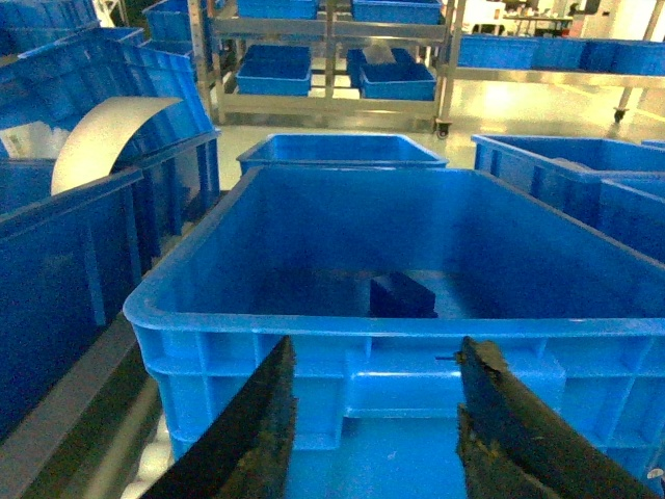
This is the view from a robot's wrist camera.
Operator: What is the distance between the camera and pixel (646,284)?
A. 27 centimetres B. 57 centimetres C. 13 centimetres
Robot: A.
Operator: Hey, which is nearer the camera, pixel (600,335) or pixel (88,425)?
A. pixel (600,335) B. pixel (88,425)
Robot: A.
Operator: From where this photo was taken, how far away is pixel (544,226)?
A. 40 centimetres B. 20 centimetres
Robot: A.
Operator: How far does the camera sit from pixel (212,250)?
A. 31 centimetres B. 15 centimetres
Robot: A.
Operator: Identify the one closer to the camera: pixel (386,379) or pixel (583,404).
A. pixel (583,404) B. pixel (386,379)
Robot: B.
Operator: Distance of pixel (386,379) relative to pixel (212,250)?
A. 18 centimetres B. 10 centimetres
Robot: A.
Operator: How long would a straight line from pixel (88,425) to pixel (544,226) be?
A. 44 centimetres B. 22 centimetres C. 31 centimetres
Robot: A.
